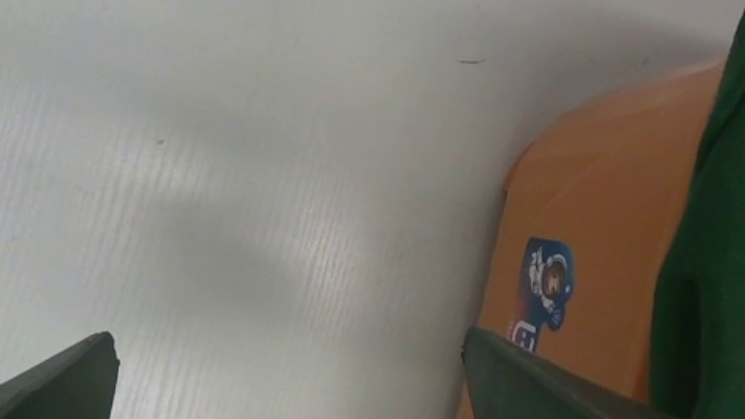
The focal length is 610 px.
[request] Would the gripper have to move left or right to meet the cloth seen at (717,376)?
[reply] Right.
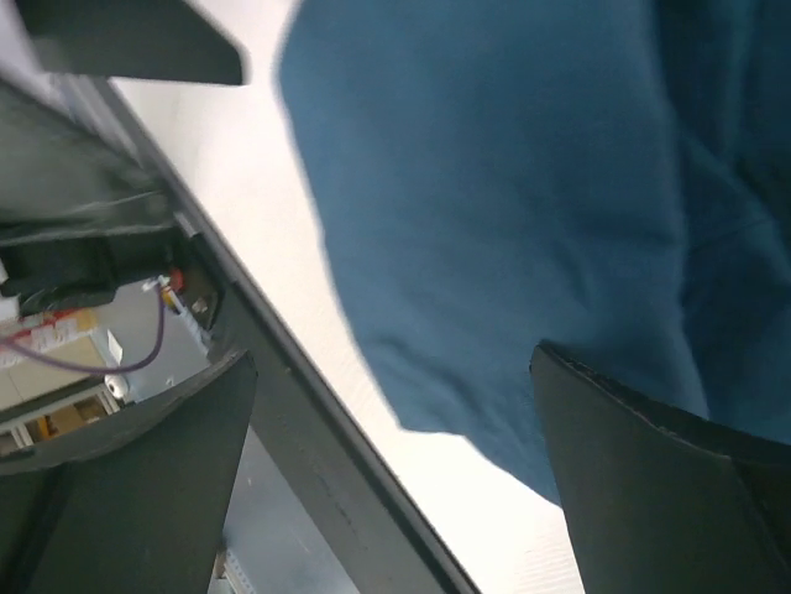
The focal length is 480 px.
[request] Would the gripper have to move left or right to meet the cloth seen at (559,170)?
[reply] Right.
